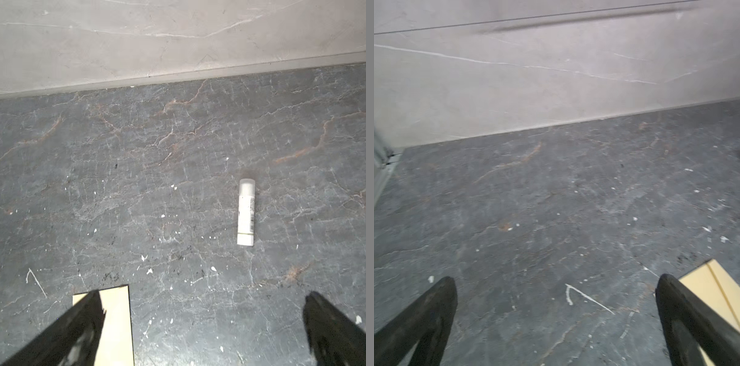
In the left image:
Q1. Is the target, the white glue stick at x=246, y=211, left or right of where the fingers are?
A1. right

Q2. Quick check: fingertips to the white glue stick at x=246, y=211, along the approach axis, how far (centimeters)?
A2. 22

